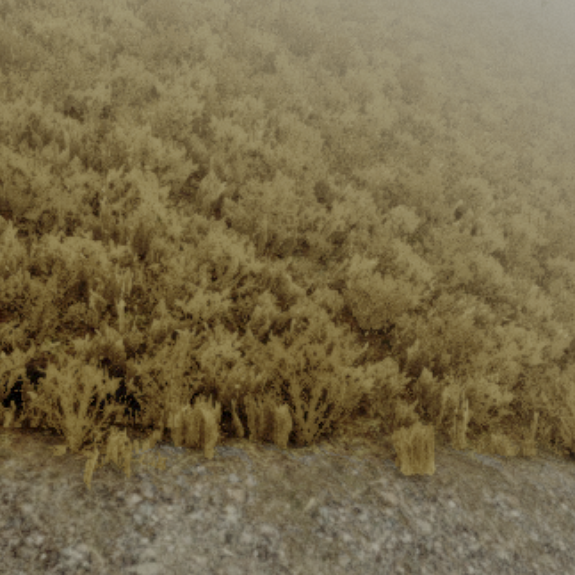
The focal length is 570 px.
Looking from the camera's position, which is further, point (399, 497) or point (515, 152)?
point (515, 152)

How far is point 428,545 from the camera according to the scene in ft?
10.9

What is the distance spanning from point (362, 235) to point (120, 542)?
4.24 meters

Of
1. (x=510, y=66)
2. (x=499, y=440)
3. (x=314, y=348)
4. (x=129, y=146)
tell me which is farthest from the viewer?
(x=510, y=66)

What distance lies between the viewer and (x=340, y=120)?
8168 millimetres

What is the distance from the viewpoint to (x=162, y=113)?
20.0 feet

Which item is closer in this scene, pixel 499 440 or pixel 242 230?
pixel 499 440

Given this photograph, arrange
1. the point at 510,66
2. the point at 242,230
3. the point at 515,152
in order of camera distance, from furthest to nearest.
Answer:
the point at 510,66, the point at 515,152, the point at 242,230

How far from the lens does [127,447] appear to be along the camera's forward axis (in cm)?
328

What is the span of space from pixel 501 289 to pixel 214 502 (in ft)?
15.3

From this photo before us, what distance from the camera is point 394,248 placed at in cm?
599

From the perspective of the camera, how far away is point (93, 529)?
2.78 meters

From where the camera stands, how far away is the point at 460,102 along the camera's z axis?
1308 centimetres

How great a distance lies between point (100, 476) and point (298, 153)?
14.5 feet

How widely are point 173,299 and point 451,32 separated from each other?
16.7 metres

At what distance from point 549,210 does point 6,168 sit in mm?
8094

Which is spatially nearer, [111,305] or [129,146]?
[111,305]

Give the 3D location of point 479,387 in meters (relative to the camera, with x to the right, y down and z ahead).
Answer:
(1.66, 0.86, 4.79)

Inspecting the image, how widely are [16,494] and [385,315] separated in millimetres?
3390

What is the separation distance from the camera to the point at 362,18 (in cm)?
1383

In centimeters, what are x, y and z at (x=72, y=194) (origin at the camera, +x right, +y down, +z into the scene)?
(-182, -79, 498)

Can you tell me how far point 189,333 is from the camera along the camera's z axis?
4306mm

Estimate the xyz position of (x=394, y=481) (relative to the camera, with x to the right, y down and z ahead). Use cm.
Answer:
(71, 127, 367)
